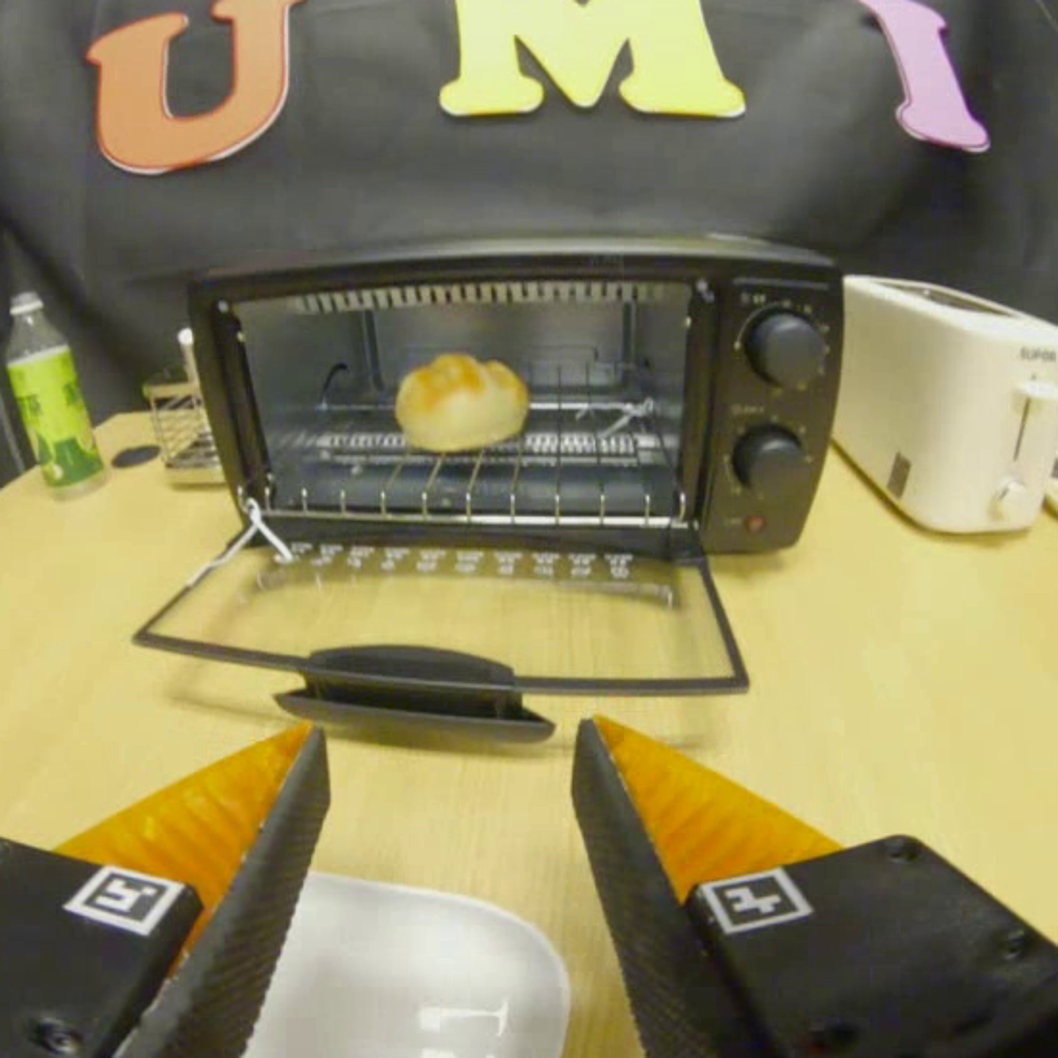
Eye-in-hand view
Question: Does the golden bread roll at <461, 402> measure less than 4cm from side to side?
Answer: no

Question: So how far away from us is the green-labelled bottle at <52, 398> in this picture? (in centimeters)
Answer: Depth: 45.3cm.

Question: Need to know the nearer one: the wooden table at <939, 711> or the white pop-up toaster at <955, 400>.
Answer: Going with the wooden table.

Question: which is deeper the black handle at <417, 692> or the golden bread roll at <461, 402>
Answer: The golden bread roll, it's more distant.

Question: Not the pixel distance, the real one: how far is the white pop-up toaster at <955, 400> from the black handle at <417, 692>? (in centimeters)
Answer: Best guess: 34.7cm.

